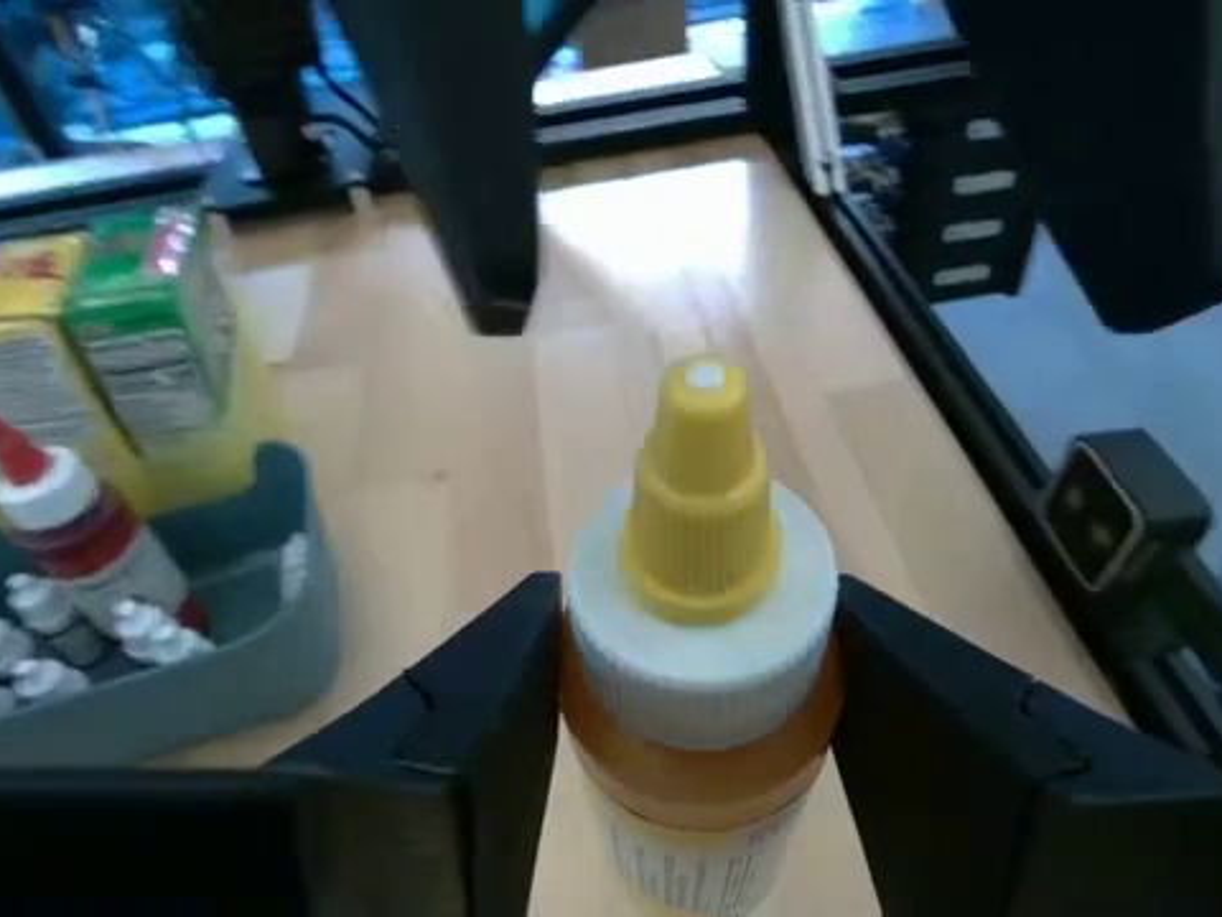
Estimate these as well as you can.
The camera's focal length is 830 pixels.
Please tell me whether the yellow cap at (701,523) or the red-capped bottle at (90,543) is farther from the camera.
[1] the red-capped bottle
[2] the yellow cap
=> [1]
Is the breadth of the yellow cap at (701,523) smaller than 2.5 cm?
[1] Yes
[2] No
=> [1]
